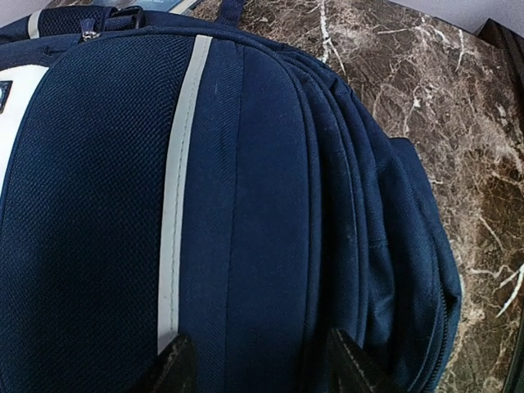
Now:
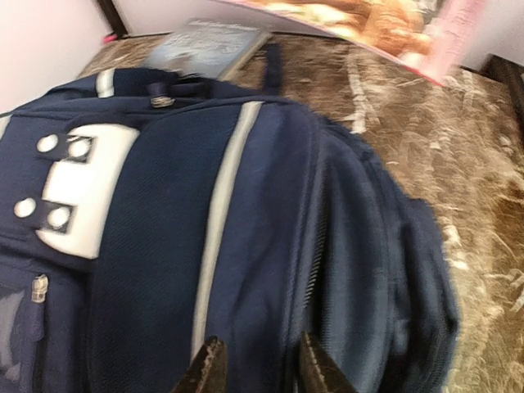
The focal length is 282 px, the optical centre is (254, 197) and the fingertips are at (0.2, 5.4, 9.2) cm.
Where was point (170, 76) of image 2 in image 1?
[107, 11]
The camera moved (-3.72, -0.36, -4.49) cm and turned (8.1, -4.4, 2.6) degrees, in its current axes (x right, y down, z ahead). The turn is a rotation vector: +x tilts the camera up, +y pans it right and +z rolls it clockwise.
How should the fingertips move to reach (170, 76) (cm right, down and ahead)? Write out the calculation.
In image 1: (107, 11)
Lens distortion: too large to triangulate
Depth by eye: about 25.1 cm
Right of the camera: about -8.3 cm
Down from the camera: about -11.9 cm
From the fingertips = (right, down, depth) - fingertips = (-8.3, -11.9, 25.1) - (0.2, 5.4, 9.2) = (-8.5, -17.3, 15.9) cm
Between the fingers? no
